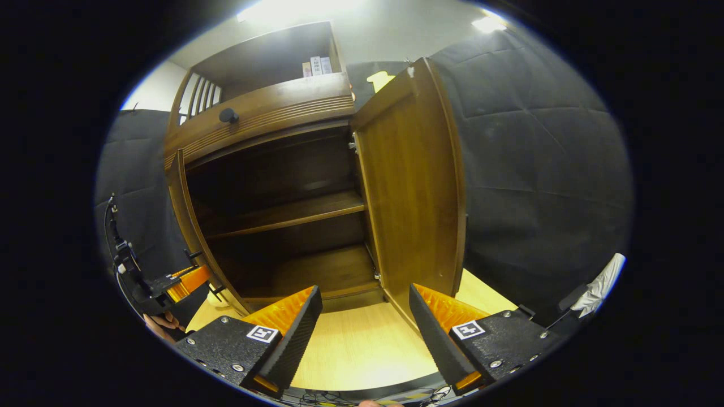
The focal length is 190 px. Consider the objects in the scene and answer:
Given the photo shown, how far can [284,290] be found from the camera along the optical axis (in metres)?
0.511

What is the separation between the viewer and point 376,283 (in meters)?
0.510

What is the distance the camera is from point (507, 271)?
22.30 inches

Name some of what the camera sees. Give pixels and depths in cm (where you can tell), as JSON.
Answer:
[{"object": "drawer knob", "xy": [228, 115], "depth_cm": 24.2}, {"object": "light wooden floor", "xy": [362, 350]}, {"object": "brown wooden shoe cabinet", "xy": [266, 107], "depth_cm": 27.7}]

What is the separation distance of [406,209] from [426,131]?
0.118 m

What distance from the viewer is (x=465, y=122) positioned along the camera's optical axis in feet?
2.229

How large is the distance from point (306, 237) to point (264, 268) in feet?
0.814

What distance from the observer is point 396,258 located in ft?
1.045

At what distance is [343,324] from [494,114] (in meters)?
1.048

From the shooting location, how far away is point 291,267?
0.661 m

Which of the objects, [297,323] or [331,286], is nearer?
[297,323]

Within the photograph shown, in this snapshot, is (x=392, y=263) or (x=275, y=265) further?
(x=275, y=265)

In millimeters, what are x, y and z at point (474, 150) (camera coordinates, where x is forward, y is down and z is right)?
(680, -301, 507)

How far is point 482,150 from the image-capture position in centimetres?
63.4

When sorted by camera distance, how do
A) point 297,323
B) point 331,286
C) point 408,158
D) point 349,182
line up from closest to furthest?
point 297,323, point 408,158, point 331,286, point 349,182

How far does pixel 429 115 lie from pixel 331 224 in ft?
2.206

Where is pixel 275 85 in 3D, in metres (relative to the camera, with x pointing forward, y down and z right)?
(0.265, -0.299, -0.189)

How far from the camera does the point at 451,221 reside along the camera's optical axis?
0.470 feet
